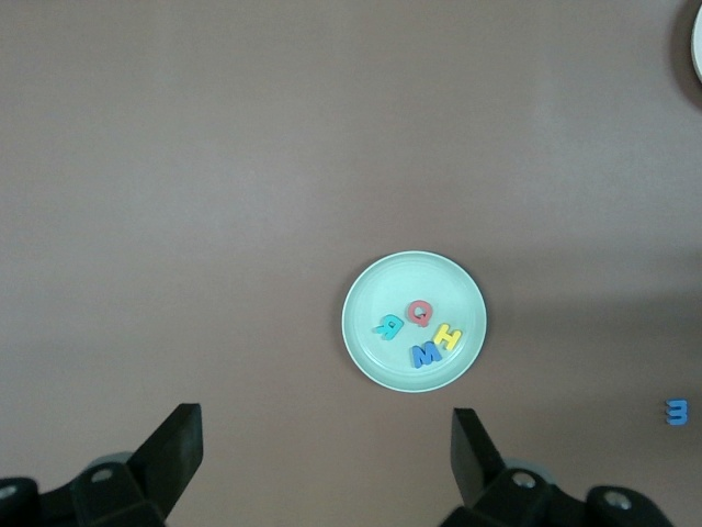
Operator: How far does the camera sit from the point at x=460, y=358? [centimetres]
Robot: Around 60.3 centimeters.
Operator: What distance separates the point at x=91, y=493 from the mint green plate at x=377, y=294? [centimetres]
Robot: Best guess: 51.6 centimeters.
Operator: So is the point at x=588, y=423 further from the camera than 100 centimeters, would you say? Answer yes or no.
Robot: No
